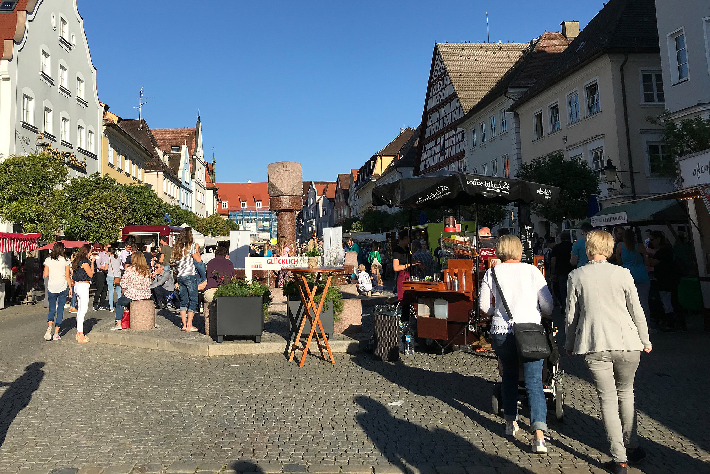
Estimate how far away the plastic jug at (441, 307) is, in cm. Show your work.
Opposite edges: (440, 298), (440, 318)
Actual span: about 29.1 cm
Span in the image = 318 - 298 = 20 px
Focal length: about 540 px
Depth = focal length * actual span / span in the image = 540 * 29.1 / 20 = 785.7 cm
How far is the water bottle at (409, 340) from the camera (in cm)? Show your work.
Opposite edges: (408, 329), (408, 355)
Actual span: about 38.6 cm
Span in the image = 355 - 329 = 26 px
Depth = focal length * actual span / span in the image = 540 * 38.6 / 26 = 801.7 cm
